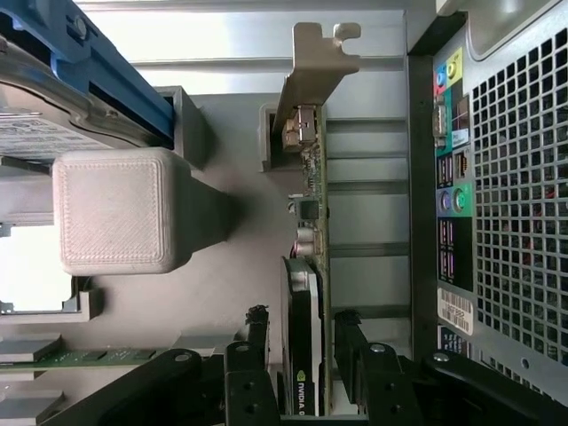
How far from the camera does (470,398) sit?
0.285 feet

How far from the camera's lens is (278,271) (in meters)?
0.219

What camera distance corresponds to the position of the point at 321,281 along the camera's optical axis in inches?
5.64

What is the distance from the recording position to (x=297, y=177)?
0.218 meters

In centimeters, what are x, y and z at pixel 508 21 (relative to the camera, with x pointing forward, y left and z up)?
(14.9, -9.8, 8.5)

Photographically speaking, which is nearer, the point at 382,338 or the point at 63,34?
the point at 63,34

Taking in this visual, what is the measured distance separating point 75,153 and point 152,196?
0.020 metres

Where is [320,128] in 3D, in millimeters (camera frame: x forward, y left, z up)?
(138, -15, 35)

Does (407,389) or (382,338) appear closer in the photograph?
(407,389)

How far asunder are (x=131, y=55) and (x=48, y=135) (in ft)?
0.361

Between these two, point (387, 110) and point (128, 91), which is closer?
point (128, 91)

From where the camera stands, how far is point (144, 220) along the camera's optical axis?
76mm

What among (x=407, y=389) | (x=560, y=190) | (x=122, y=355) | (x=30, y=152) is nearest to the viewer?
(x=407, y=389)

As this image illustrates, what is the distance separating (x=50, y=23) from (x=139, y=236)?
54mm

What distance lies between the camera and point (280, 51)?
0.726 feet

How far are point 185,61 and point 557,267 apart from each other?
222 millimetres

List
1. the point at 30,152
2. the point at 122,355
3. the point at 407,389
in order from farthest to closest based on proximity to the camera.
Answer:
the point at 122,355, the point at 30,152, the point at 407,389

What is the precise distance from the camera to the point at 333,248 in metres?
0.223

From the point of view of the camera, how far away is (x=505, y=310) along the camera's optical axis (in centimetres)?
14.7

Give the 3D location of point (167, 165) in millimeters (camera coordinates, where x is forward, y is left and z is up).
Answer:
(77, 26, 12)

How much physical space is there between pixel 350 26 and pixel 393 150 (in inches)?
5.40

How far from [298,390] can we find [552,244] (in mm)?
109

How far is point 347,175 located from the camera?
0.222 m
